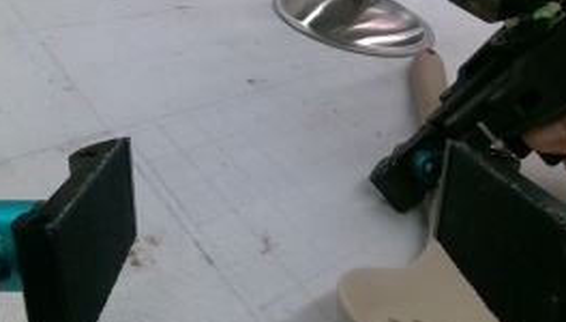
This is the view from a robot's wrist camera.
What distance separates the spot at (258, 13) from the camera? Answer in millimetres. I'd say 397 millimeters.
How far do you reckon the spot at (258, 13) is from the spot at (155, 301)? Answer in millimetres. Roughly 287 millimeters in a straight line.
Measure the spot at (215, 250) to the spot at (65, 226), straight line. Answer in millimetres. Roughly 133 millimeters in a straight line.
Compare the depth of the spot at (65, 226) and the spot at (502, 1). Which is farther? That's the spot at (502, 1).
